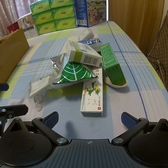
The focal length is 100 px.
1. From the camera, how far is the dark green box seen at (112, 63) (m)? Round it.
0.17 m.
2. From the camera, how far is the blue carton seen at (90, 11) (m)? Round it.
0.45 m.
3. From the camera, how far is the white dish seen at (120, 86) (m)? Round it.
0.19 m.
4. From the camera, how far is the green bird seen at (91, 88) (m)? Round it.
0.19 m.
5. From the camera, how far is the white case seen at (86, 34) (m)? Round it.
0.33 m.
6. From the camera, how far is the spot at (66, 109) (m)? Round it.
0.20 m.
